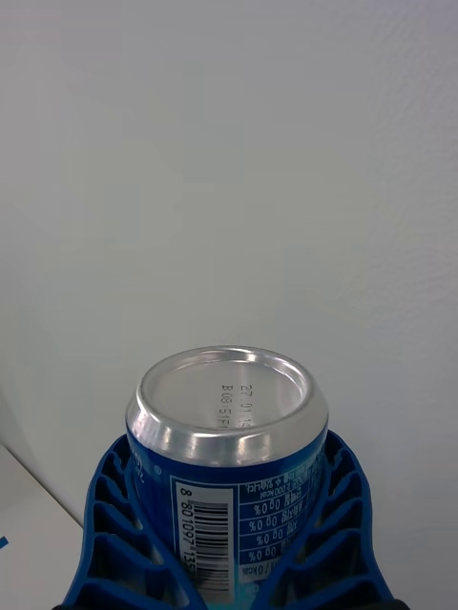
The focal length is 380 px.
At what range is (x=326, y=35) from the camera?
17.3 cm

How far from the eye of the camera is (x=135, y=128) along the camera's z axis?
10.20 inches

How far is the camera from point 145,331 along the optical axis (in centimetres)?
30.6

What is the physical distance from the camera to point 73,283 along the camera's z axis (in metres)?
0.35

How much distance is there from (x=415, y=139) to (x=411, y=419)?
0.14 metres

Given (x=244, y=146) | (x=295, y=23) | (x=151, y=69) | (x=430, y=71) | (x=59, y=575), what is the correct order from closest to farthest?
(x=430, y=71) < (x=295, y=23) < (x=244, y=146) < (x=151, y=69) < (x=59, y=575)

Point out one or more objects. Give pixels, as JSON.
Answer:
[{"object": "can", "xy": [228, 418]}]

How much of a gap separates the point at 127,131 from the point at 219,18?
3.82 inches

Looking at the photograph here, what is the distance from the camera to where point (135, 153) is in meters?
0.27

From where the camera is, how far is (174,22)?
22.0cm

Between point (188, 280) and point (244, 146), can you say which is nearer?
point (244, 146)

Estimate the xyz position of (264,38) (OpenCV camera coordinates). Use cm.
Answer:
(2.0, -13.8, 19.0)

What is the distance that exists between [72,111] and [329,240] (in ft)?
0.76

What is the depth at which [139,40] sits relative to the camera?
238 mm

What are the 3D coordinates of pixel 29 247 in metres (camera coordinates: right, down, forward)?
(-0.201, -0.062, 0.382)

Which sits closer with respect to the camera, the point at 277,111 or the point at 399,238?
the point at 399,238

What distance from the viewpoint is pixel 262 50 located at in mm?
192

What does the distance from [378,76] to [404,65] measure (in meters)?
0.01
